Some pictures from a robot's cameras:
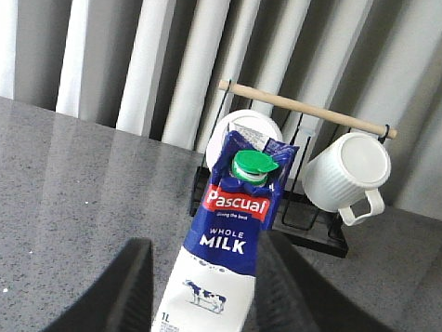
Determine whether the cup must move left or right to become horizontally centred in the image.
left
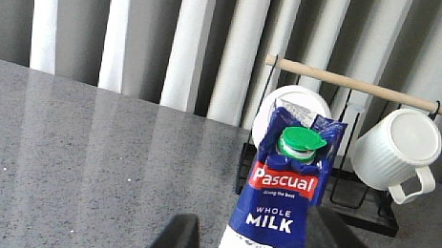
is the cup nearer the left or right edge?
right
